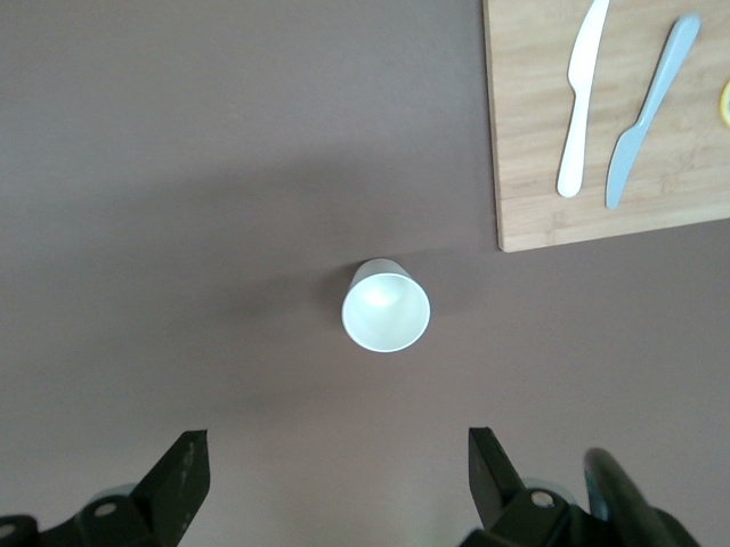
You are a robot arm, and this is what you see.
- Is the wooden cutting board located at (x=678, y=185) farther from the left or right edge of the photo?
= left
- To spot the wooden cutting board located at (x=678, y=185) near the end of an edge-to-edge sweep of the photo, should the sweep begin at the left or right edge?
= left
